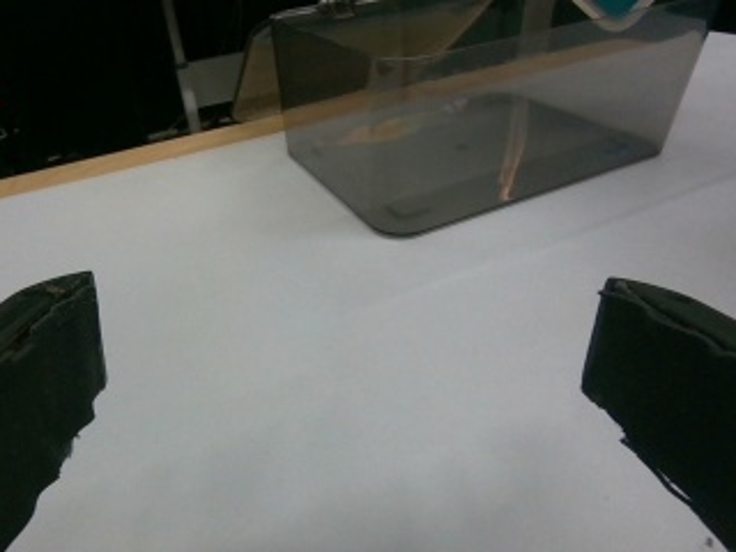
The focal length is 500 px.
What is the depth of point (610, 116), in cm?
29.5
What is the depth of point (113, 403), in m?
0.210
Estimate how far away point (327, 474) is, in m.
0.175
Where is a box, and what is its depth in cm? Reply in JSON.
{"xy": [463, 104], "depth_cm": 25.0}
